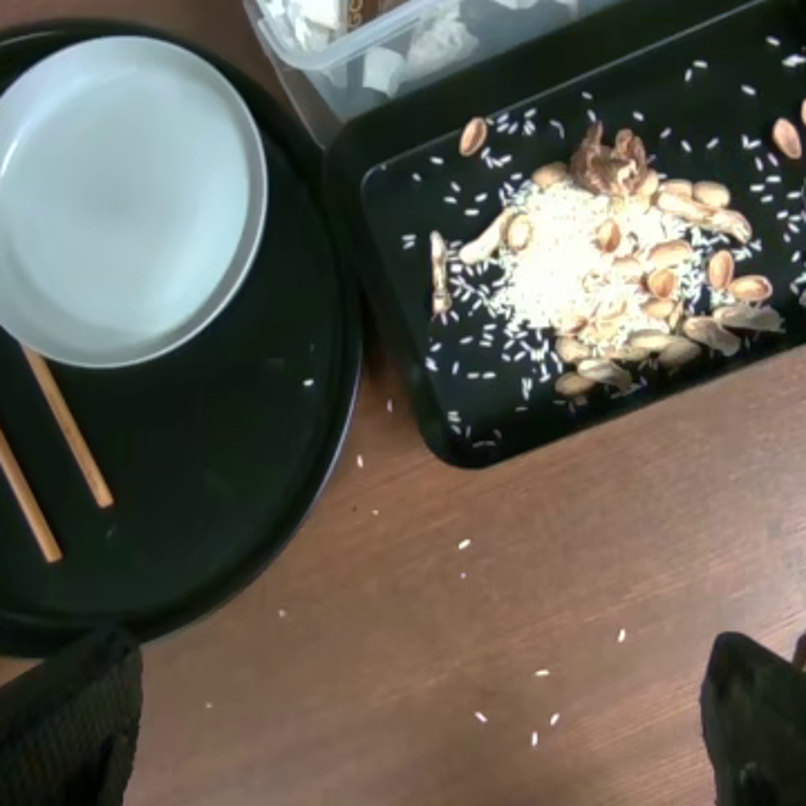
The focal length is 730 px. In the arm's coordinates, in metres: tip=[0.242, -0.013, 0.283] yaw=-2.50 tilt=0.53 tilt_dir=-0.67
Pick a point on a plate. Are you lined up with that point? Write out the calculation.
Plate: pixel (117, 177)
Going straight down, the gripper lands at: (501, 511)
Error right in the picture ≈ -0.222 m
Error up in the picture ≈ 0.191 m
Picture right, in the arm's axes = (cos(yaw), sin(yaw)) = (cos(-2.50), sin(-2.50)) = (-0.801, -0.598)
Picture up, in the arm's axes = (-sin(yaw), cos(yaw)) = (0.598, -0.801)
Move = error right × picture right + error up × picture up = -0.222 × (-0.801, -0.598) + 0.191 × (0.598, -0.801) = (0.292, -0.020) m
Goal = tip + move = (0.242, -0.013) + (0.292, -0.020) = (0.534, -0.033) m
Distance to move = √(0.292² + (-0.020)²) = 0.293 m
Lined up (within 0.02 m)? 0.293 ≥ 0.02, so no
